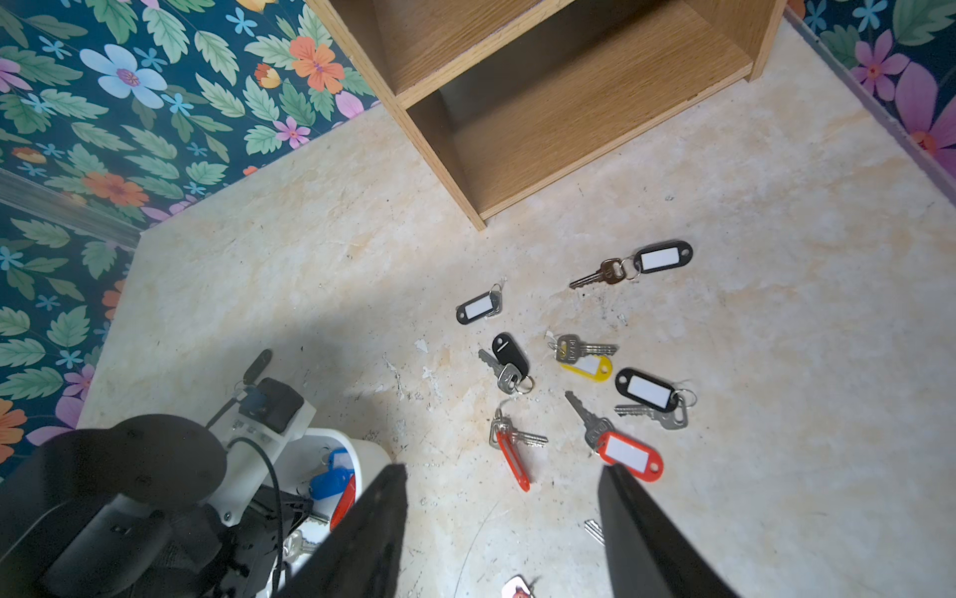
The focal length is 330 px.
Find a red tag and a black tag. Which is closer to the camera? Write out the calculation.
Red tag: pixel (619, 449), depth: about 26.4 cm
Black tag: pixel (506, 350), depth: about 32.6 cm
Compare the depths: 26.4 < 32.6
Answer: red tag
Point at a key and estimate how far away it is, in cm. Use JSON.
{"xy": [612, 272], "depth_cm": 31.6}
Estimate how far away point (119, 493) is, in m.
0.15
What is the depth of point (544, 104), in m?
0.40
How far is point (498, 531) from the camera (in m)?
0.28
